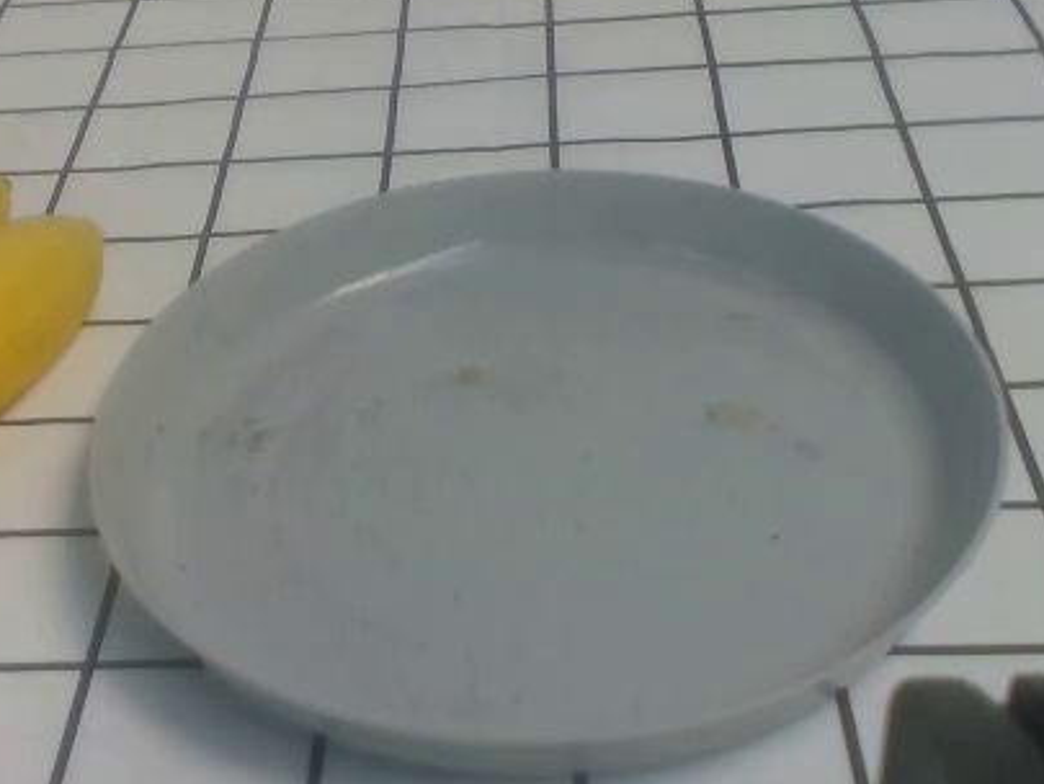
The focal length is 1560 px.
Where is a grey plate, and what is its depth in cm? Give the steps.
Pixel: (534, 470)
Opposite edges: (94, 471), (1001, 471)
Apparent size = 1001 - 94 = 907 px
True size ≈ 18.8 cm
Depth = focal length * true size / apparent size = 1560 * 18.8 / 907 = 32.3 cm
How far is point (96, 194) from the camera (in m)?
0.463
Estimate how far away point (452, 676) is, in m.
0.306
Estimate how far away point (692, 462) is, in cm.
34.6
